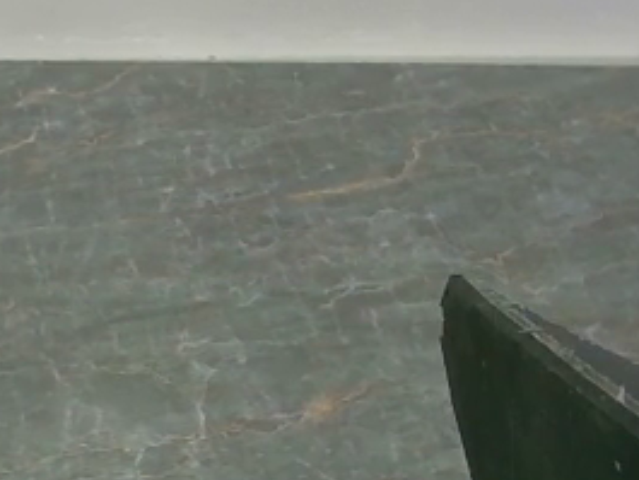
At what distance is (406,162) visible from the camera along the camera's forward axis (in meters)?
0.645

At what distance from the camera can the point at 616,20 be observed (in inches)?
29.60

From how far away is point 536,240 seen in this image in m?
0.590

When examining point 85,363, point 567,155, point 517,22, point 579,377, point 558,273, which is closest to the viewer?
point 579,377

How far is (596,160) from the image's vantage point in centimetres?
65.0

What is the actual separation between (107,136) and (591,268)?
13.11 inches

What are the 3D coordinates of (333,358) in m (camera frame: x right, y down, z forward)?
(0.006, 0.063, 0.518)

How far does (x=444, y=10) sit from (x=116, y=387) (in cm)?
41.2

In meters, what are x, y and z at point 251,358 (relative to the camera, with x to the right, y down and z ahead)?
(-0.038, 0.063, 0.516)

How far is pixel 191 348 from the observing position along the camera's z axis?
519 mm

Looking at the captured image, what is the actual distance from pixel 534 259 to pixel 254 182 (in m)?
0.182

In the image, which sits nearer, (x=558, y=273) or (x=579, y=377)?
(x=579, y=377)

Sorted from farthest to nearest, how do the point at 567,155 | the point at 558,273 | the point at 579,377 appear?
1. the point at 567,155
2. the point at 558,273
3. the point at 579,377

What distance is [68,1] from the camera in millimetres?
739

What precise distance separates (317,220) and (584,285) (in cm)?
16.0

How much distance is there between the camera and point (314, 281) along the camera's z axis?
56.2 cm

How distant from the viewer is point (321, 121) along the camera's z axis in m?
0.678

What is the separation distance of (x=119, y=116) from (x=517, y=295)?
311 mm

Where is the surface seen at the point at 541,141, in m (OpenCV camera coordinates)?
(0.148, -0.068, 0.663)

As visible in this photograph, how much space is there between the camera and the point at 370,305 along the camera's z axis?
0.548 metres

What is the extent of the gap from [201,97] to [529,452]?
60.6 cm

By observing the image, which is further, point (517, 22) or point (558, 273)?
point (517, 22)

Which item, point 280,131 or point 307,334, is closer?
point 307,334
